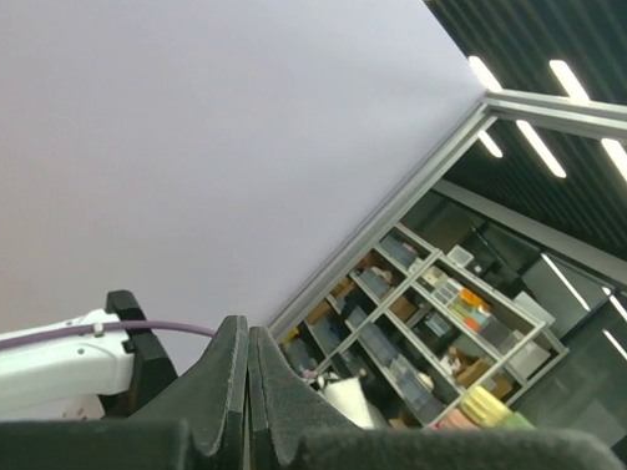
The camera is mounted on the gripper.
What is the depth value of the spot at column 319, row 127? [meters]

0.78 meters.

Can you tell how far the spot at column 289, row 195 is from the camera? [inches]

32 inches.

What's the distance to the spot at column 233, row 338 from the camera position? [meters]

0.12 meters.

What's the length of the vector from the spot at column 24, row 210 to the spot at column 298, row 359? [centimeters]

487 centimeters.

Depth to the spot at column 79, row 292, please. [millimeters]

752 millimeters.

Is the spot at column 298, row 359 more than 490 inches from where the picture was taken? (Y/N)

N.

